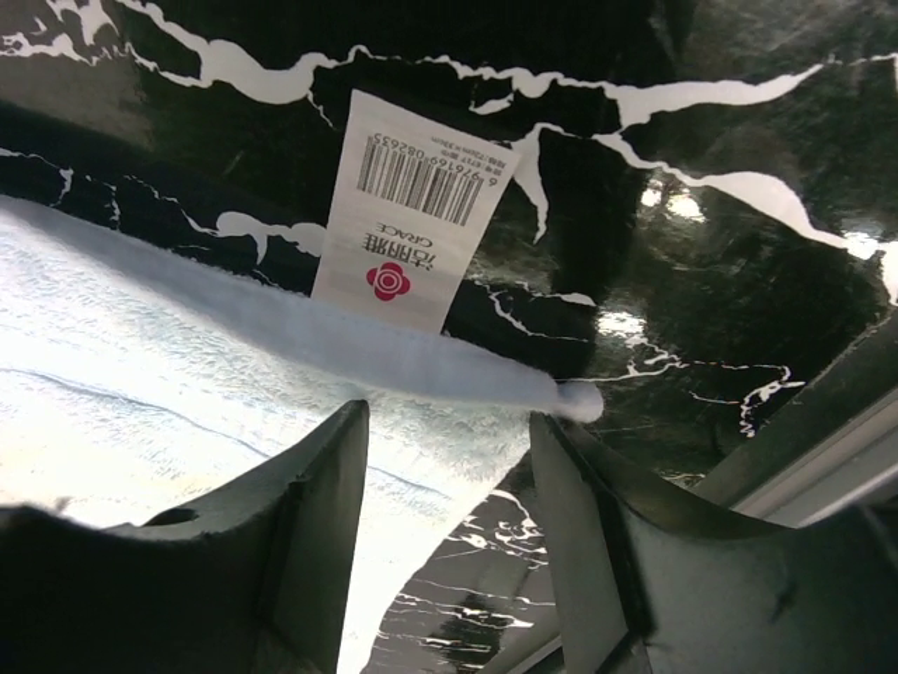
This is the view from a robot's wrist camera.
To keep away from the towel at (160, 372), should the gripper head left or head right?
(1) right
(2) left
1
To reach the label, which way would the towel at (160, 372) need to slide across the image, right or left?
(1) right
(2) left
1
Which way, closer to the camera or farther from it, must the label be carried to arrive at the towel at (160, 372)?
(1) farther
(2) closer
1
